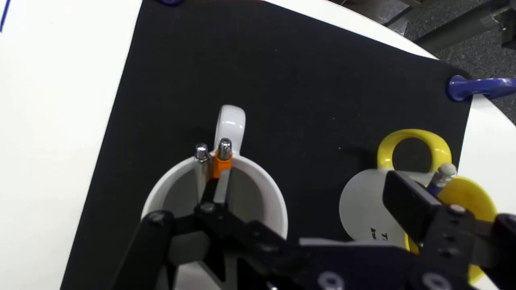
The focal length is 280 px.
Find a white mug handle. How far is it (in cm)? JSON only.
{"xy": [230, 129], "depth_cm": 18.4}
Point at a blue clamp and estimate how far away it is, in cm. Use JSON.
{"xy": [495, 88], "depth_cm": 30.1}
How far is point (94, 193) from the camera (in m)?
0.245
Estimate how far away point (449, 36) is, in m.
0.466
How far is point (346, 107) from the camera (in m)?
0.292
